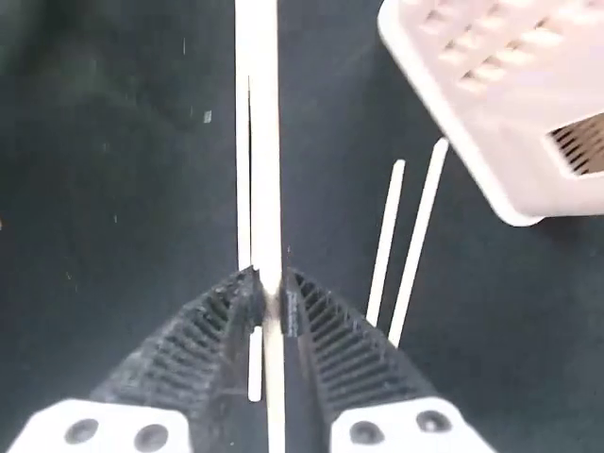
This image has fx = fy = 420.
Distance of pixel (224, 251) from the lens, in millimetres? around 200 millimetres
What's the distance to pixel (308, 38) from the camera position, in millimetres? around 204 millimetres
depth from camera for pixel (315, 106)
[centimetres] around 20.6 centimetres
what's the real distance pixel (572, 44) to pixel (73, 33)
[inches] around 7.8 inches
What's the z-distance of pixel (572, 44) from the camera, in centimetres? around 13.3 centimetres
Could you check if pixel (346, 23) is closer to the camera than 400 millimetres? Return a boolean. true
